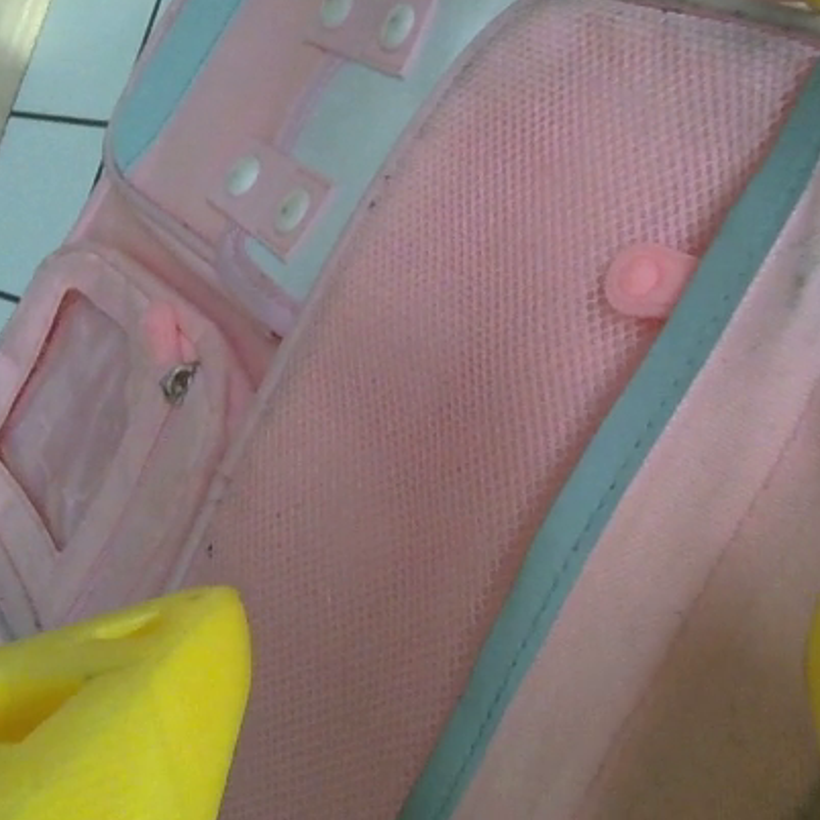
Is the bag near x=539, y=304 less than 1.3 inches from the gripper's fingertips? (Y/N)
N
